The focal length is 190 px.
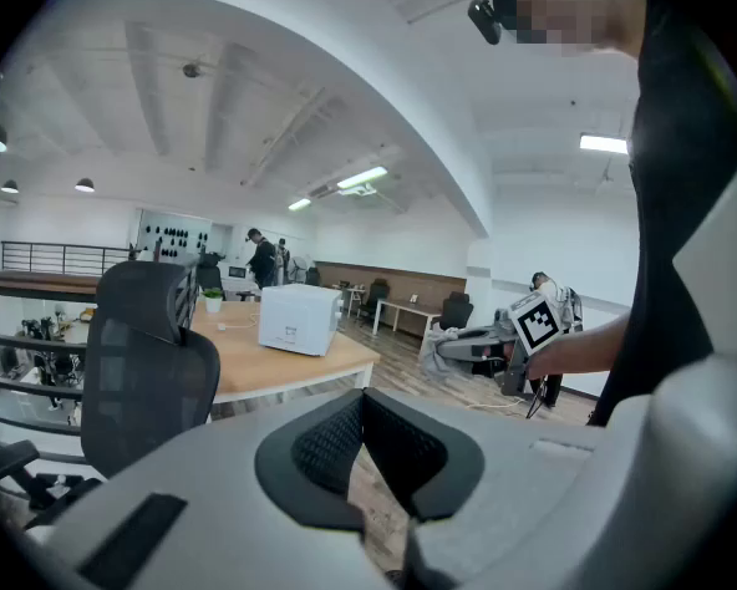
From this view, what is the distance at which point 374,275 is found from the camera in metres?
4.949

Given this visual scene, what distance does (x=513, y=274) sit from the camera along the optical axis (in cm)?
271.7

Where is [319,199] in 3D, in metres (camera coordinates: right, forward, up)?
(-1.452, 5.137, 2.840)

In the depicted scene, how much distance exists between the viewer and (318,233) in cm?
671.5

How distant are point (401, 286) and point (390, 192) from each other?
229.5 cm

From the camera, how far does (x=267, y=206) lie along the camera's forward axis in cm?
573.1

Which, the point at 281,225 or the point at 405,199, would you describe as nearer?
the point at 405,199

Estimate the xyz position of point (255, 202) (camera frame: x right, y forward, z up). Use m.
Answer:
(-3.835, 5.456, 3.179)

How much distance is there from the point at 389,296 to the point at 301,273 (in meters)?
3.734

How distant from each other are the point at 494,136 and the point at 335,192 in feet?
10.443

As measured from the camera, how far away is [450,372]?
314mm

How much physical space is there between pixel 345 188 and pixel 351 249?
2.065 metres

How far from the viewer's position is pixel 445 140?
1.320m

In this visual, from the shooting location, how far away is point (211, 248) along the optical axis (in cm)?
545.0

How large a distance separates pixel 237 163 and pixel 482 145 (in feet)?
19.051

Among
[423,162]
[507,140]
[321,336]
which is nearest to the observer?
[321,336]

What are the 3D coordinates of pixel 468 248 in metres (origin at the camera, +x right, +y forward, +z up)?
(1.773, 3.067, 0.822)

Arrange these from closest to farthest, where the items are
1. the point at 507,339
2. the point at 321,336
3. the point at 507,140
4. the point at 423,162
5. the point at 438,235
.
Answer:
the point at 507,339 → the point at 321,336 → the point at 423,162 → the point at 507,140 → the point at 438,235

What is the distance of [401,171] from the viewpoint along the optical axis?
3.265m

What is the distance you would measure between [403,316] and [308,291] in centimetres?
360.8

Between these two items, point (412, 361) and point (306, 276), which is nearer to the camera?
point (412, 361)

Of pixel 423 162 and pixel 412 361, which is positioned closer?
pixel 423 162

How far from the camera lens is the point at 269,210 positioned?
19.128 feet
